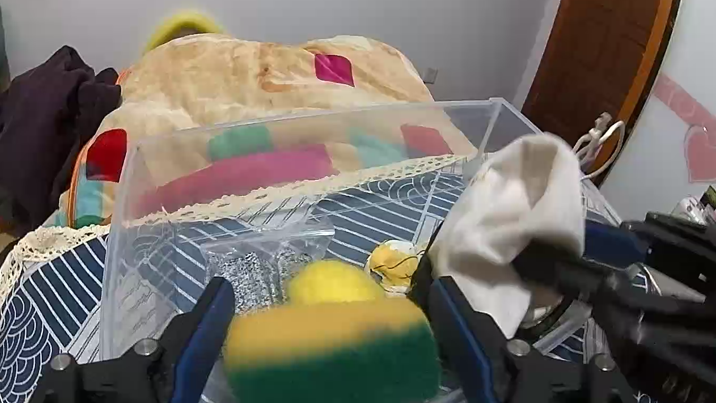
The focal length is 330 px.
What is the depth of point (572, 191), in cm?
9.7
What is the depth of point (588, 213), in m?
0.22
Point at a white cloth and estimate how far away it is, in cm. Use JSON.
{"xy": [524, 193], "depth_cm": 11.3}
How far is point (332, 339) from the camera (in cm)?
9.2
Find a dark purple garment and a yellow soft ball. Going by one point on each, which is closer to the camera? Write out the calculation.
Dark purple garment: pixel (70, 95), depth ~ 38.3 cm
Yellow soft ball: pixel (328, 280), depth ~ 12.7 cm
Depths: 12.7 < 38.3
Closer to the camera: yellow soft ball
